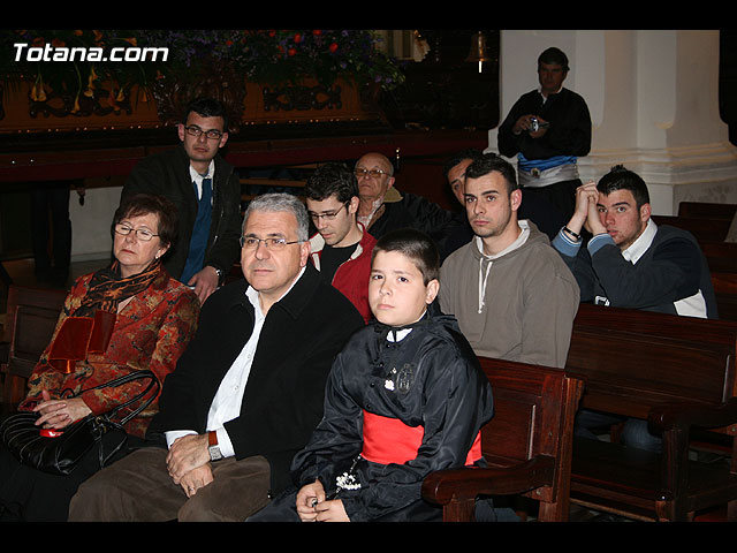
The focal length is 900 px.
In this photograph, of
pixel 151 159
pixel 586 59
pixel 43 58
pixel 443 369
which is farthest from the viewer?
pixel 586 59

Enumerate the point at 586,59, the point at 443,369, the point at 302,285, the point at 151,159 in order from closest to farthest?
the point at 443,369
the point at 302,285
the point at 151,159
the point at 586,59

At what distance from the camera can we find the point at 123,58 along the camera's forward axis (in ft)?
23.9

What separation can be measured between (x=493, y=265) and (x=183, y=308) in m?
1.31

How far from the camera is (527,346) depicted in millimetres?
3656

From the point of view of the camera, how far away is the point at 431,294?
303cm

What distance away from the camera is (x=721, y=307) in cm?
473

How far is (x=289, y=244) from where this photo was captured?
342cm

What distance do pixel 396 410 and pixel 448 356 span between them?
244 mm

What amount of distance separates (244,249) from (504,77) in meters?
5.91

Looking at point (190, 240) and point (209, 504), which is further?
point (190, 240)

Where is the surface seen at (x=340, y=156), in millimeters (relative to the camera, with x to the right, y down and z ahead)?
(-279, -1188, 8914)

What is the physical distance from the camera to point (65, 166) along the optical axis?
7090mm

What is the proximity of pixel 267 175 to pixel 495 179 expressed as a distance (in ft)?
20.4

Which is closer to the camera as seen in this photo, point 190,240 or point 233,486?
point 233,486

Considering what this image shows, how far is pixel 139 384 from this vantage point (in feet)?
11.8

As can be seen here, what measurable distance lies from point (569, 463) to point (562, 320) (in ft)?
2.51

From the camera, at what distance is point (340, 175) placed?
14.9 ft

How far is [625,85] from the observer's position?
866 cm

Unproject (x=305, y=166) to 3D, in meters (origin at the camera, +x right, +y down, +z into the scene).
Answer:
(-0.67, -1.17, 9.58)

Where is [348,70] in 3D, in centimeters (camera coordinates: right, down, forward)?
(-20, -203, 891)

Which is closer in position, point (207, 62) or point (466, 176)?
point (466, 176)

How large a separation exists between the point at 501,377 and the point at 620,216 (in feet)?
4.82
